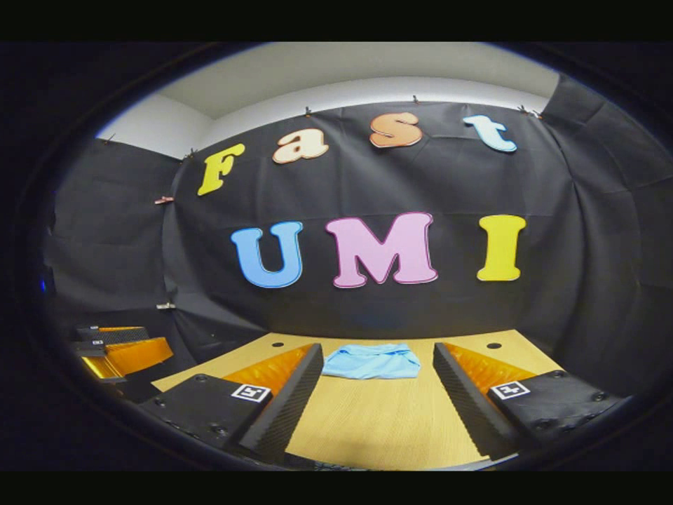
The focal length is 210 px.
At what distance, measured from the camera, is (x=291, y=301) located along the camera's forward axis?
0.874 meters

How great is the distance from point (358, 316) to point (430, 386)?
422 mm

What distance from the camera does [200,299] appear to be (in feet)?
2.640

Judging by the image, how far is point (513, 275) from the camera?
0.585 meters

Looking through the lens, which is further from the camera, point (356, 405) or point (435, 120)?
point (435, 120)

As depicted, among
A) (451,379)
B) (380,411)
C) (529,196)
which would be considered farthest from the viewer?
(529,196)

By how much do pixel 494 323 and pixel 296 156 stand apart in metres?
1.140

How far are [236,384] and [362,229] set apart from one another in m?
0.684

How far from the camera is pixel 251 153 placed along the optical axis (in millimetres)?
826

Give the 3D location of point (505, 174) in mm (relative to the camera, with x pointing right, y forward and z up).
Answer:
(594, 535, 357)

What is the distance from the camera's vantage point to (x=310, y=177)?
75.8 cm

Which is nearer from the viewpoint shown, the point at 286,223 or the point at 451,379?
the point at 451,379

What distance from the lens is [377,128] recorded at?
0.659m

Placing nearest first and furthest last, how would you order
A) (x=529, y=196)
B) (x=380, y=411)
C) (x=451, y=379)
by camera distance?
1. (x=451, y=379)
2. (x=380, y=411)
3. (x=529, y=196)

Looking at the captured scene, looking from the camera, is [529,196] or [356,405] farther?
[529,196]

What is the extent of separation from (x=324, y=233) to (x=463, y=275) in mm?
534

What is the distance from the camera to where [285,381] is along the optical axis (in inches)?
3.55

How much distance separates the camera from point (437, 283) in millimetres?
682

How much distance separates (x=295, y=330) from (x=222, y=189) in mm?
801

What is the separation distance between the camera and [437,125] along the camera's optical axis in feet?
1.907

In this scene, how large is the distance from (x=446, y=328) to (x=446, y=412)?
458 mm

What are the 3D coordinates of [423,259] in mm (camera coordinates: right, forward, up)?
(292, 683, -23)

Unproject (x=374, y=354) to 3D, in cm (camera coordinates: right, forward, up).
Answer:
(12.4, 67.1, -41.3)
